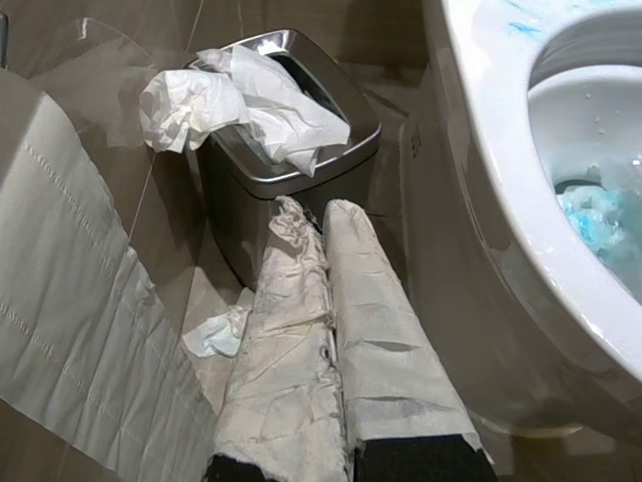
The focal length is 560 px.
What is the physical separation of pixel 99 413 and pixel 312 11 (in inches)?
38.34

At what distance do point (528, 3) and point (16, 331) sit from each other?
0.56 m

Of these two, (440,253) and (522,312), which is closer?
(522,312)

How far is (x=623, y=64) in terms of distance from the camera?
62.1 cm

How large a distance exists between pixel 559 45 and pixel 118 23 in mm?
421

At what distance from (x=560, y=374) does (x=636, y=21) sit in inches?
14.20

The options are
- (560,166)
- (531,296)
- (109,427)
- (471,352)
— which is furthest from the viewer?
(471,352)

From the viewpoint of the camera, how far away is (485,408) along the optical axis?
79.5 cm

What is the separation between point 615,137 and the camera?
661 mm

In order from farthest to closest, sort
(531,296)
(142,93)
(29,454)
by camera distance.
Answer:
1. (142,93)
2. (531,296)
3. (29,454)

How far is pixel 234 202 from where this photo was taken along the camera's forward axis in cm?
65.9

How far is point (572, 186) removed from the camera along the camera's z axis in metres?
0.66

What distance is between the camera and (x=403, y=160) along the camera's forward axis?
1056 mm

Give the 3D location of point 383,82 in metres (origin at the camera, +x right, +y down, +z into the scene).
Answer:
(0.124, -0.323, 1.176)

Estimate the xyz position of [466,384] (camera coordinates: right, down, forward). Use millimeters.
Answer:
(200, 200, 797)

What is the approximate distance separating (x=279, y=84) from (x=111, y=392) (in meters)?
0.50

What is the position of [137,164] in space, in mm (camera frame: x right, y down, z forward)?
(-201, -83, 597)

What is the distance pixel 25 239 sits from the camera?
0.19 m

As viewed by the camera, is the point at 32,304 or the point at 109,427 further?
the point at 109,427

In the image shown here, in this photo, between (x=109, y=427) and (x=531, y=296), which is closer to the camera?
(x=109, y=427)

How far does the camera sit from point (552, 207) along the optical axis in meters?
0.44

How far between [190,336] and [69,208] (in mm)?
610

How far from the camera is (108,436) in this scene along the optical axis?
11.31 inches
